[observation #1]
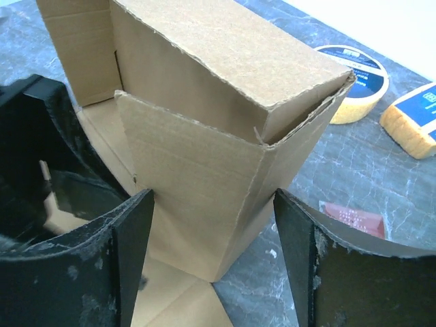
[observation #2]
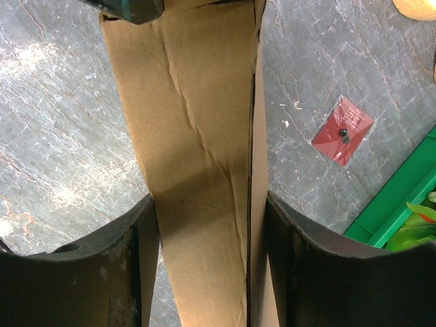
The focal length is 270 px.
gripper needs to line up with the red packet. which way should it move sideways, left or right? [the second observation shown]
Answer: right
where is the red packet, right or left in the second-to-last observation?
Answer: right
